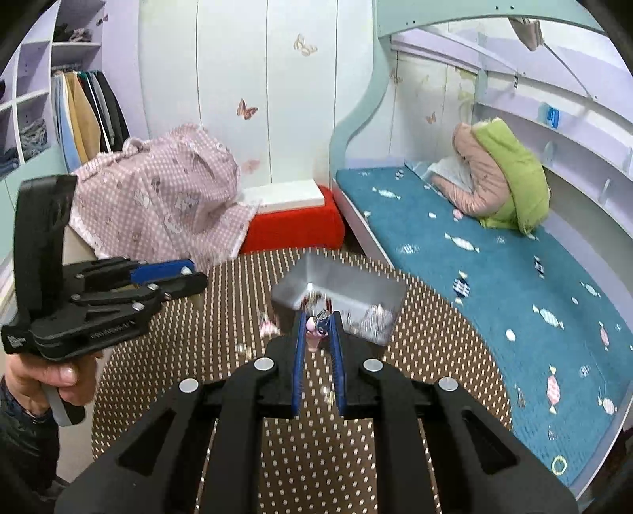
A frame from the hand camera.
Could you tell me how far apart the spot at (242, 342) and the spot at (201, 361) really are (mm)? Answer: 62 mm.
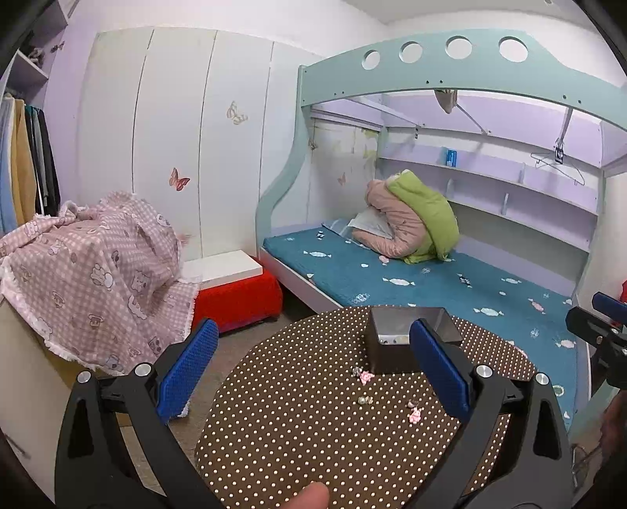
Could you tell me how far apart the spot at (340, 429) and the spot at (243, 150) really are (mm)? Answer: 1456 mm.
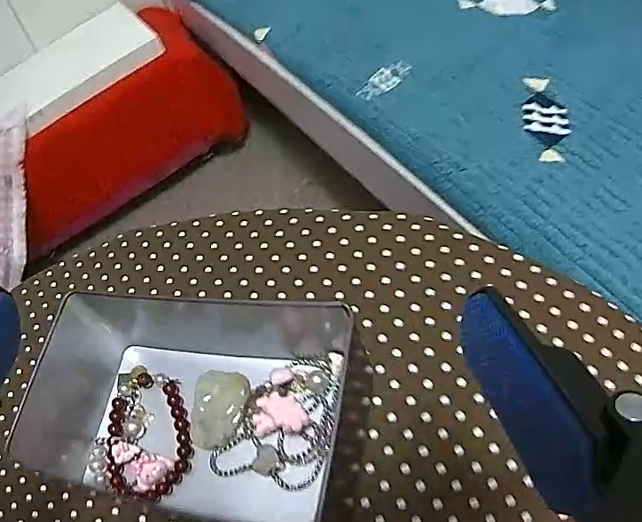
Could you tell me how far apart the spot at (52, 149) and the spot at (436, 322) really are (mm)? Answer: 1070 mm.
